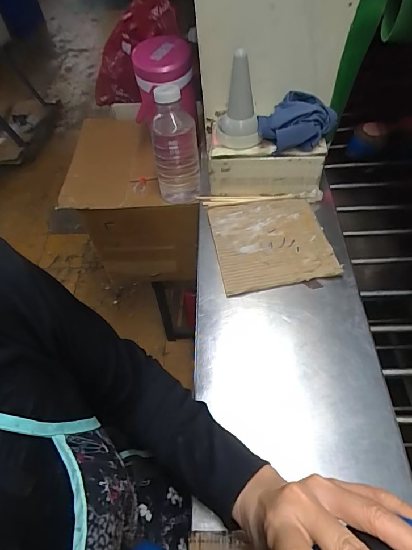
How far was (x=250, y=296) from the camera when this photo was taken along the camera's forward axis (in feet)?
1.77

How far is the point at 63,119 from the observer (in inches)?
96.40

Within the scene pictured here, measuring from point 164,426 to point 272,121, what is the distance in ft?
1.62

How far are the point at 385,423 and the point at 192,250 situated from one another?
0.61 meters

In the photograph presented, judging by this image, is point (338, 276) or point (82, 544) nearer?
point (82, 544)

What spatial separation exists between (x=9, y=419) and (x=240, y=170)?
0.52 m

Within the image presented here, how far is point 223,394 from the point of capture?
45.6 cm

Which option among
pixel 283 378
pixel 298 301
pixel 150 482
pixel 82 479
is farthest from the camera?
pixel 298 301

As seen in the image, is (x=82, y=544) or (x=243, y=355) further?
(x=243, y=355)

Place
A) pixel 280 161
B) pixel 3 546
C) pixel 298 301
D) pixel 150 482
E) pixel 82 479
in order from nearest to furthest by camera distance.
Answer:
1. pixel 3 546
2. pixel 82 479
3. pixel 150 482
4. pixel 298 301
5. pixel 280 161

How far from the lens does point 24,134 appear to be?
2302mm

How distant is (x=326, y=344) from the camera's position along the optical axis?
19.06 inches

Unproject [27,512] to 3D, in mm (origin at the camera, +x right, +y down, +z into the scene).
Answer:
(-98, 131, 201)

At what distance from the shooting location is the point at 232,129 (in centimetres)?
60.9

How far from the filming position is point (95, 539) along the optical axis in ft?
0.68

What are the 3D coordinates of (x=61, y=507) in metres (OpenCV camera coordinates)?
(-0.091, 0.146, 0.229)

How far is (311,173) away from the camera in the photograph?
0.62 metres

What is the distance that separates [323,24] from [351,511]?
778 millimetres

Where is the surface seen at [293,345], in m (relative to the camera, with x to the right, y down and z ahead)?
(0.116, 0.094, 0.485)

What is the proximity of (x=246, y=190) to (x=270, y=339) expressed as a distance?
288mm

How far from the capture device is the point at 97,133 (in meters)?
0.97

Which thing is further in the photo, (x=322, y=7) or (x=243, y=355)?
(x=322, y=7)

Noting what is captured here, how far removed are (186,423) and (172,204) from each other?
1.767 feet
